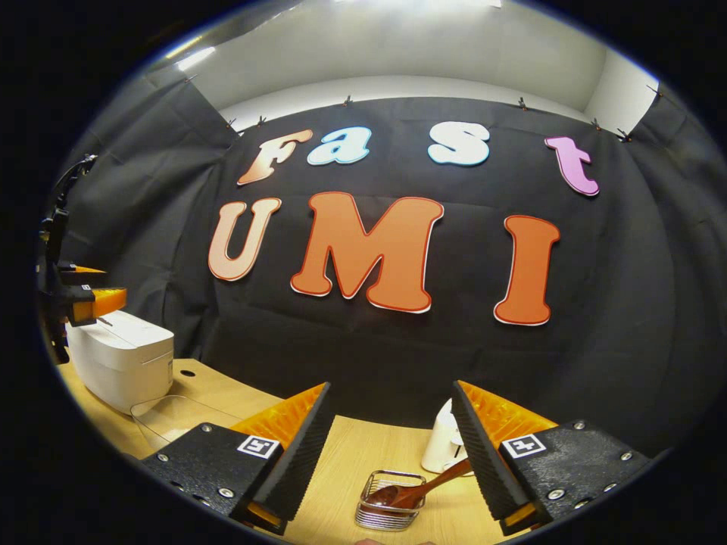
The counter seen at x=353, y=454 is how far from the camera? Around 15.5 in.
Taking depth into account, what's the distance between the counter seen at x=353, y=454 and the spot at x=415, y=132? Around 42.4 in.
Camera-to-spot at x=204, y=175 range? Around 35.7 in.
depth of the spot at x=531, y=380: Around 18.0 in.
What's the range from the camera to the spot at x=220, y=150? Around 40.2 in.
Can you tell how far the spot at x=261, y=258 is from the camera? Around 27.0 in.
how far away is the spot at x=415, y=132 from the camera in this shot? Around 27.5 in.
